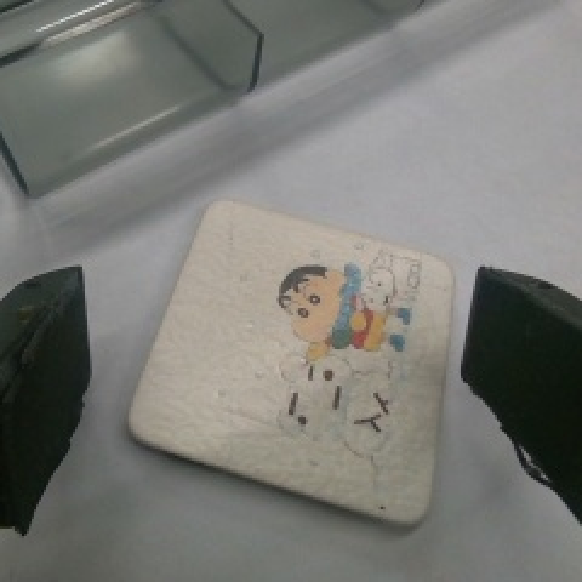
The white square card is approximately 2.3 inches in width.
